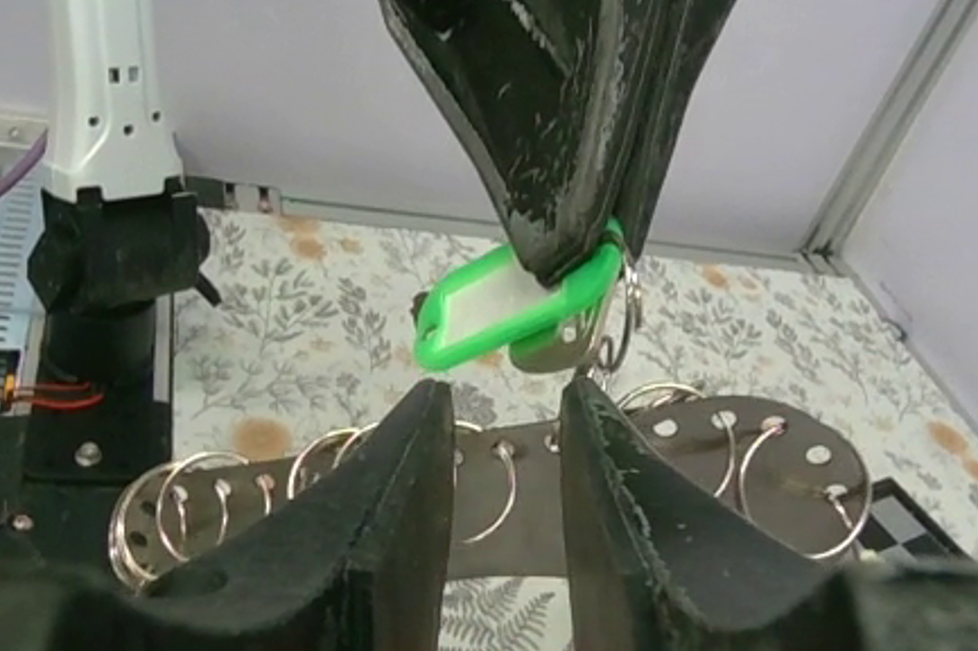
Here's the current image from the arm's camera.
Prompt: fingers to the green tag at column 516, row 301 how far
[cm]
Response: 2.6 centimetres

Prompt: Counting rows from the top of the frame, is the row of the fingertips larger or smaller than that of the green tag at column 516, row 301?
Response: larger

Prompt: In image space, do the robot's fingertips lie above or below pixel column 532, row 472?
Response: above

